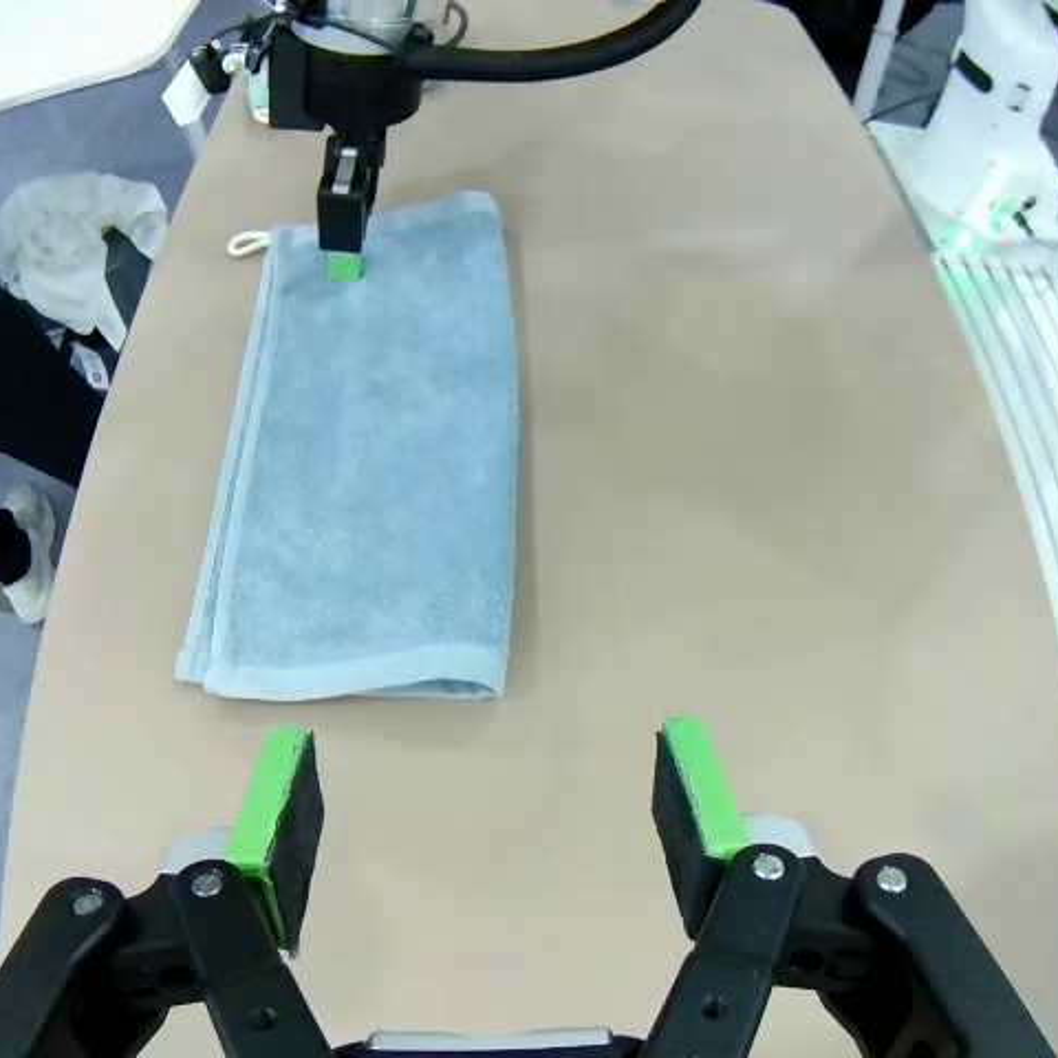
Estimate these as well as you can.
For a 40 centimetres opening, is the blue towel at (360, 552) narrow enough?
Yes.
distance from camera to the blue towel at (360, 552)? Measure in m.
That's 0.431 metres.
